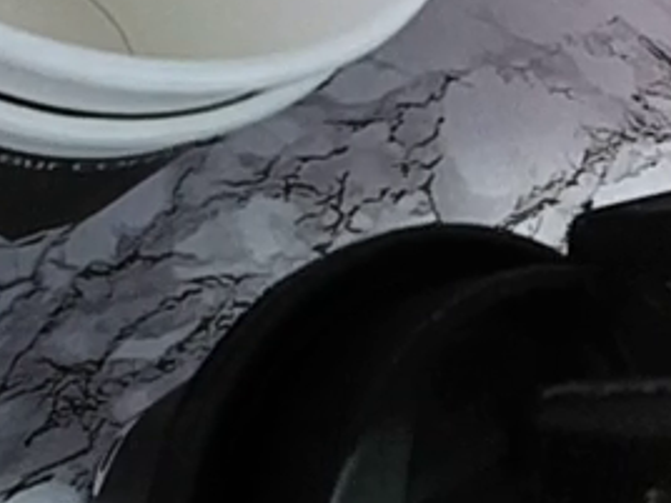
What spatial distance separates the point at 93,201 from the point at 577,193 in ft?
0.60

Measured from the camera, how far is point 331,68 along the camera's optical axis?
0.286 ft

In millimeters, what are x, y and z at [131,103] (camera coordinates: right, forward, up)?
(-21, 84, 15)

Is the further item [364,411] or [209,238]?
[209,238]

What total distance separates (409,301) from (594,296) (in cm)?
2.7

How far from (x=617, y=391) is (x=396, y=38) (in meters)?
0.19

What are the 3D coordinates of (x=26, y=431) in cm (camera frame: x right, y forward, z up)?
(-7.0, 18.1, -4.1)

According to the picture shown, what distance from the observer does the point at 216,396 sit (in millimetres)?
87

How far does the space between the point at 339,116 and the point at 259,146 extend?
2.8 cm

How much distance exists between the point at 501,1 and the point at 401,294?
0.21 metres

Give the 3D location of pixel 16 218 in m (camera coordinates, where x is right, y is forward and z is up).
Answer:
(-0.058, 0.146, 0.006)

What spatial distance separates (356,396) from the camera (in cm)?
8.2

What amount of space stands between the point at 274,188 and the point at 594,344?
5.26 inches

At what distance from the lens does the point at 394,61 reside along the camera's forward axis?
0.836 feet

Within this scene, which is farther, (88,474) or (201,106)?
(88,474)

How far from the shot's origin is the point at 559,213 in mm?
274

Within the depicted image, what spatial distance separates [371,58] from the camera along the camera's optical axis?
0.826ft

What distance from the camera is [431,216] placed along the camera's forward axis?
0.25 metres

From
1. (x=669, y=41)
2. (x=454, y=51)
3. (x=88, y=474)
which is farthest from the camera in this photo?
(x=669, y=41)

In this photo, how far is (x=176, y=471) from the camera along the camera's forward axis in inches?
3.34

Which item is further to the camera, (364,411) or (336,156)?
(336,156)

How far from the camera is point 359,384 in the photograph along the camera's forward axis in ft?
0.27

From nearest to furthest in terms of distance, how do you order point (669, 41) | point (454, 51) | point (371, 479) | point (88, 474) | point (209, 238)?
point (371, 479) < point (88, 474) < point (209, 238) < point (454, 51) < point (669, 41)
